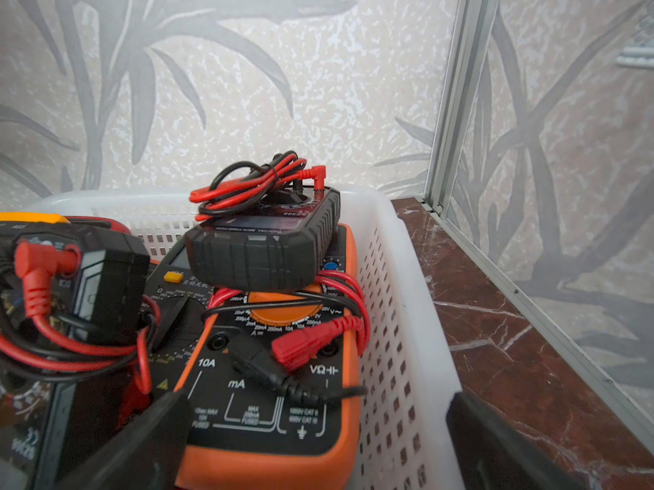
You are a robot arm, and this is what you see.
For this image, determine the depth of pixel column 116, row 402. (Unit: cm) Round it. 11 centimetres
For the log: distance between pixel column 474, row 293 and pixel column 277, row 47 (cm)? Round it. 37 centimetres
Please compare pixel column 474, row 293 and pixel column 106, row 460 and say which is nearer to the camera. pixel column 106, row 460
camera to pixel column 257, row 355 distance pls
(Unit: cm) Round it. 11 centimetres
Is pixel column 205, row 122 set back farther from the camera than pixel column 280, row 403? yes
What's the camera's distance to pixel column 277, row 47 (cm)? Round it. 36 centimetres
